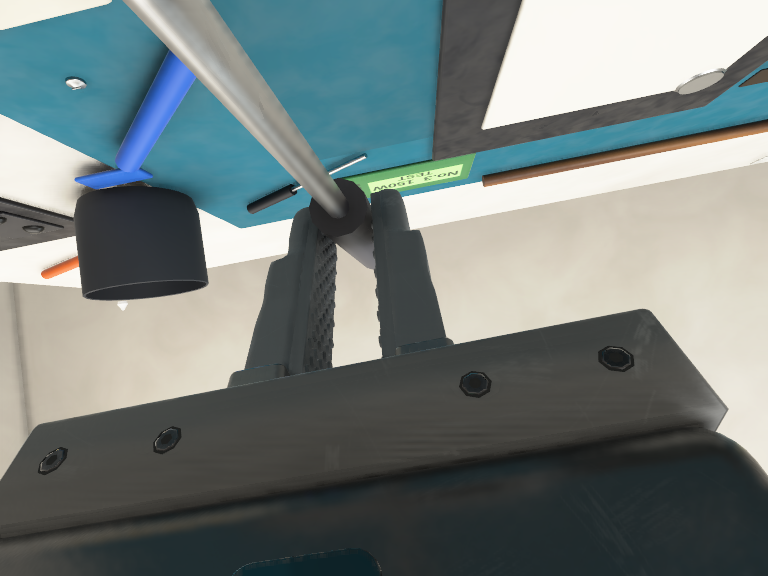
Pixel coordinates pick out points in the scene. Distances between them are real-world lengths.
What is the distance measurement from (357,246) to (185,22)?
0.347 ft

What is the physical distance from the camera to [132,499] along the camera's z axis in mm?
61

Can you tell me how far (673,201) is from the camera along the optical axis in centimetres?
170.2

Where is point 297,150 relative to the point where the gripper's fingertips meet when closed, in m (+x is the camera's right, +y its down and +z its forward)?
(-0.005, -0.001, -0.076)

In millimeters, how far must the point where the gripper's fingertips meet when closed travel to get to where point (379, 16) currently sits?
251

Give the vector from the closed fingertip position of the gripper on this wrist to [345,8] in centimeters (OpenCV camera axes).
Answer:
(-1.7, -18.2, 15.5)

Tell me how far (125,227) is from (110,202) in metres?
0.04

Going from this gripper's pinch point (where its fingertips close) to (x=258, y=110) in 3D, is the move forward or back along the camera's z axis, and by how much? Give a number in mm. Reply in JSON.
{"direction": "back", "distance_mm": 92}

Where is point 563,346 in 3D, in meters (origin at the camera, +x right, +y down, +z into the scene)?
(0.028, 0.009, 0.065)

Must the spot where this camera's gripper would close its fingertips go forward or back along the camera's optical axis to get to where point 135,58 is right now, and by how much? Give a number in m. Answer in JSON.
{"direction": "forward", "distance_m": 0.172}

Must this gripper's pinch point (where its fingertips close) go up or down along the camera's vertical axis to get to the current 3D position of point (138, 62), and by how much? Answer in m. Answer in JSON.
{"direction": "up", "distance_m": 0.154}

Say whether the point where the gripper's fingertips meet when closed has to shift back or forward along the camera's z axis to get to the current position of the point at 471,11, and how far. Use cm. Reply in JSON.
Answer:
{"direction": "forward", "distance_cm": 17.0}

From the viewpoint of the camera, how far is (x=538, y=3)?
1.043 ft

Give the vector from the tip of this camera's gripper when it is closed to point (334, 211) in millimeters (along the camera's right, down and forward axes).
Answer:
(-2, 3, -35)

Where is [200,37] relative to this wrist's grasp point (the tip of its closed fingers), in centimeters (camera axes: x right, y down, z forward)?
(-0.8, -0.2, -10.8)

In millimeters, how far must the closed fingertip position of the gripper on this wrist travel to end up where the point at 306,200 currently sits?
616

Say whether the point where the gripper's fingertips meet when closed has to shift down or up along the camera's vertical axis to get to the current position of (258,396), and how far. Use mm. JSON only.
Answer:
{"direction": "down", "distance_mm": 43}

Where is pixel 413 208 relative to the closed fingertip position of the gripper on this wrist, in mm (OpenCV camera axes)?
(80, -162, 819)

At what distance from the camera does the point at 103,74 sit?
0.34 meters
